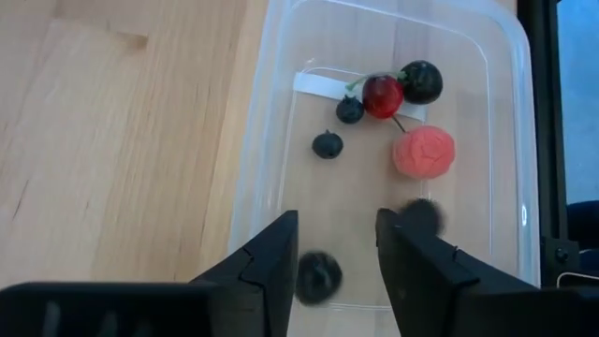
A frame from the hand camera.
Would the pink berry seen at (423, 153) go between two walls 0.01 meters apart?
no
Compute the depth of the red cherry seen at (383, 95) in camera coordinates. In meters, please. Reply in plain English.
The z-distance from the camera to the red cherry seen at (383, 95) is 0.160 meters.
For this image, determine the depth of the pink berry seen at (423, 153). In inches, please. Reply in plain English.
The pink berry seen at (423, 153) has a depth from the camera of 6.2 inches.
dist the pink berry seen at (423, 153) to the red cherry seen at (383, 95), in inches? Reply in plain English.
In the real scene, the pink berry seen at (423, 153) and the red cherry seen at (383, 95) are separated by 1.4 inches, point to point.
